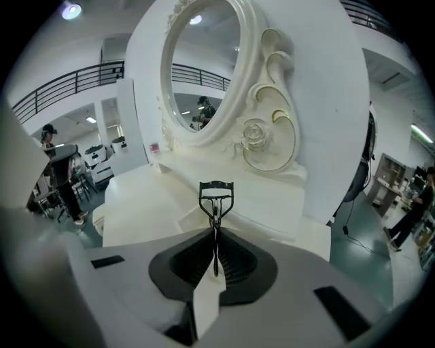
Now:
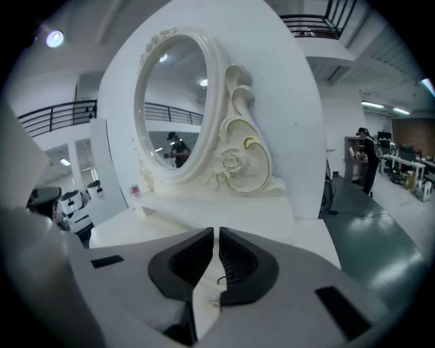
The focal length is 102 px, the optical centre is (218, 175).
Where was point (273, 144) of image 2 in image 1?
[305, 124]
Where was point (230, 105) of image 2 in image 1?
[263, 70]
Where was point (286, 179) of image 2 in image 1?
[309, 168]
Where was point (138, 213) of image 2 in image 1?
[155, 169]
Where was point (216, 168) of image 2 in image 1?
[236, 136]
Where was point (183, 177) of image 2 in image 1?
[201, 140]
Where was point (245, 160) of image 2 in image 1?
[269, 134]
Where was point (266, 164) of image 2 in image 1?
[291, 144]
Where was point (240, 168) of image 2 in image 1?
[261, 142]
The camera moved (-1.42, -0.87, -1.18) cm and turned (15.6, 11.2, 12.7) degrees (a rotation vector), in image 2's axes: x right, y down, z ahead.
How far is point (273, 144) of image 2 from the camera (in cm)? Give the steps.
In image 1: (305, 124)
Lens distortion: too large to triangulate
Depth: about 21.4 cm
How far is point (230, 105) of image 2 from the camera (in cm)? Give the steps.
In image 1: (263, 70)
Lens distortion: too large to triangulate
Depth: about 20.8 cm
